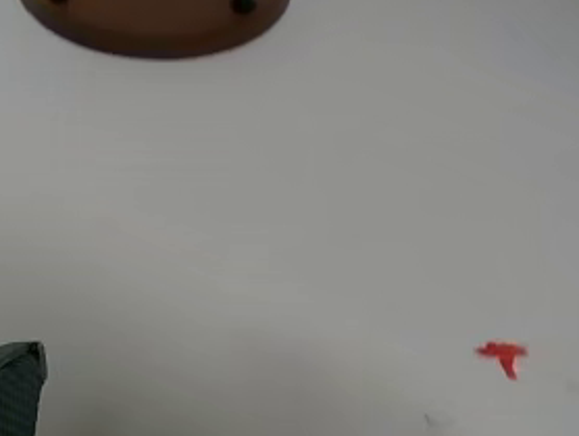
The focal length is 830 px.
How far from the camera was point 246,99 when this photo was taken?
277 millimetres

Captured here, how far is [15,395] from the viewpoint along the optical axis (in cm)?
9.1

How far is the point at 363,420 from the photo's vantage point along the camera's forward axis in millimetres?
192

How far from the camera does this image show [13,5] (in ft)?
0.986

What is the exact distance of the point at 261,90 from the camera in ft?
0.922

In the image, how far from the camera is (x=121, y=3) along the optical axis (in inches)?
11.64

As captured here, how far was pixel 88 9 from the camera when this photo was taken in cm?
29.1
